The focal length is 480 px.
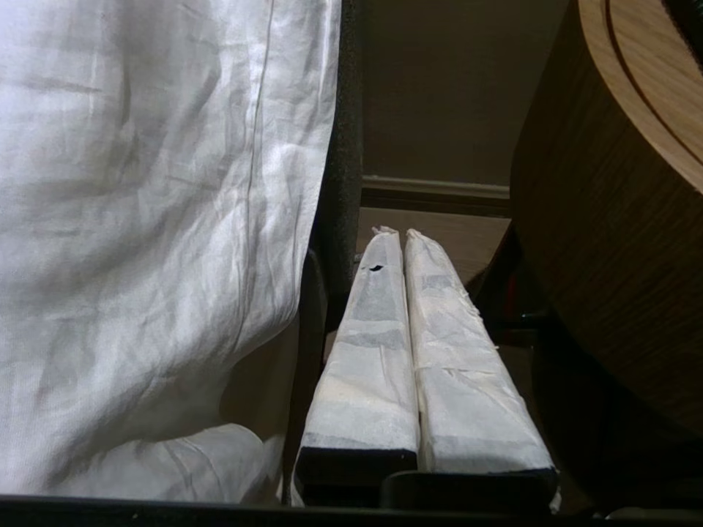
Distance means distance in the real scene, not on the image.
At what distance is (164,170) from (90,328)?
0.068 m

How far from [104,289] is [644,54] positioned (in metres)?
0.277

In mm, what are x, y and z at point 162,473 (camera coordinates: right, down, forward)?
(-69, 78, 174)

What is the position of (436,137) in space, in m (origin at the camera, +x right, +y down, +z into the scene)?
(0.145, -0.209, 0.792)

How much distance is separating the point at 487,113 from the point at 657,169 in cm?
55.7

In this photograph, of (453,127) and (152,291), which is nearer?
(152,291)

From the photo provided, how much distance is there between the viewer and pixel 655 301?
0.817 ft

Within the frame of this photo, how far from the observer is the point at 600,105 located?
0.781 feet

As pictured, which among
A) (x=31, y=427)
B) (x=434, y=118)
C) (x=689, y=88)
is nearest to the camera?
(x=31, y=427)

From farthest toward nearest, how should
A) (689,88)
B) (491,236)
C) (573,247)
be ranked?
(491,236)
(573,247)
(689,88)

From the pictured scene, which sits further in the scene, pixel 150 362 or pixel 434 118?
pixel 434 118

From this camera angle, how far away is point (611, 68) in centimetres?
23.8

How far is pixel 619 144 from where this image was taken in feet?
0.755

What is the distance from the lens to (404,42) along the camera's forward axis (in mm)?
619

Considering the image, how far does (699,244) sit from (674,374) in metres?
0.099

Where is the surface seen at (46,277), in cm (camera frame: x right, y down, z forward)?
(-9.2, 0.4, 14.4)

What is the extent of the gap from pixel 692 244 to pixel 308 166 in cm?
18.5

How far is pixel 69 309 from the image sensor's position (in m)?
0.148

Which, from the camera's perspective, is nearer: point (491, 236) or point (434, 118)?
point (434, 118)

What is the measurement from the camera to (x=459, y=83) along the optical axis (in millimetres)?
680

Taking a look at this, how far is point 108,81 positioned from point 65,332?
0.279 feet

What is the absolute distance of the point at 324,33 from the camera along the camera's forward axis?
0.760 feet

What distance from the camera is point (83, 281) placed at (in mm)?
153
